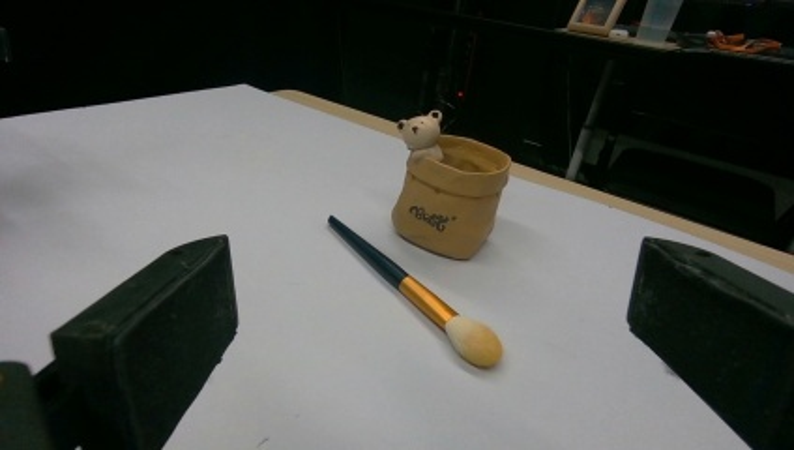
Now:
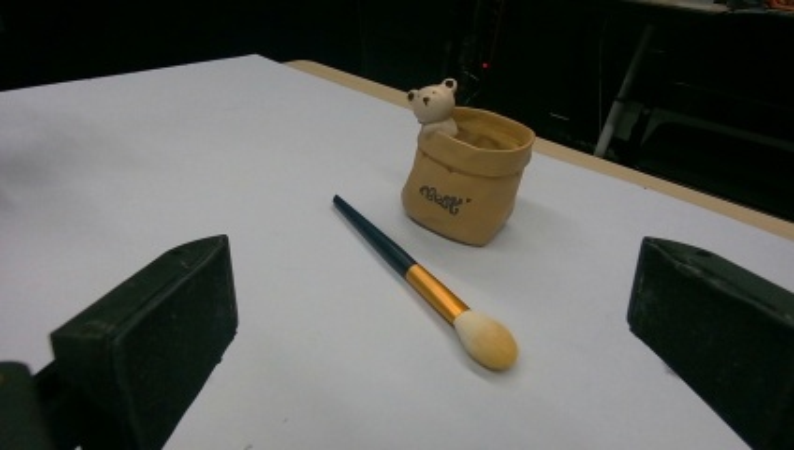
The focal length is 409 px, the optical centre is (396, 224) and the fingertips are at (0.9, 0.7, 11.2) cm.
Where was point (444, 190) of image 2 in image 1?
[432, 209]
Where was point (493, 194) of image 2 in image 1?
[476, 212]
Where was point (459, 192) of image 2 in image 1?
[445, 211]
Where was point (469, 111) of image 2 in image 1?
[453, 139]
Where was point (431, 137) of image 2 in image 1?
[419, 162]
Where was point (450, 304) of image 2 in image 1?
[441, 311]
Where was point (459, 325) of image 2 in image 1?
[450, 328]
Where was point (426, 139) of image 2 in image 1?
[414, 164]
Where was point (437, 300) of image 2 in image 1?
[428, 307]
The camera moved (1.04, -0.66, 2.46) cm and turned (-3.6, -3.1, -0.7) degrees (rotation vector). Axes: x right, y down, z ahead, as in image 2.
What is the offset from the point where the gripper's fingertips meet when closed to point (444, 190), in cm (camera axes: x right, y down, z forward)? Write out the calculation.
Match in image 1: (432, 209)
Lens distortion: small, but the point shifts too little to triangulate reliably
Depth by eye ~ 27.8 cm
Right of the camera = (x - centre x) * depth / focal length = (444 - 396) * 27.8 / 409 = 3.3 cm
Down from the camera = (y - centre y) * depth / focal length = (190 - 224) * 27.8 / 409 = -2.3 cm
Offset = (right, down, depth) - fingertips = (3.3, -2.3, 27.8) - (0.9, 0.7, 11.2) = (2.4, -3.0, 16.6) cm
Would closing now pinch that exact spot? no
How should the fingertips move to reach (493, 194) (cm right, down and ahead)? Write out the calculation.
Match in image 1: (476, 212)
Lens distortion: small
Corrected for the turn = (476, 212) rotated by (3.6, 3.1, 0.7) degrees = (500, 187)
Shift in x = 500 - 493 = 7 px, too small to triangulate
Depth by eye ~ 26.9 cm
Right of the camera = (x - centre x) * depth / focal length = (493 - 396) * 26.9 / 409 = 6.4 cm
Down from the camera = (y - centre y) * depth / focal length = (194 - 224) * 26.9 / 409 = -2.0 cm
Offset = (right, down, depth) - fingertips = (6.4, -2.0, 26.9) - (0.9, 0.7, 11.2) = (5.5, -2.7, 15.7) cm
Would closing now pinch that exact spot? no
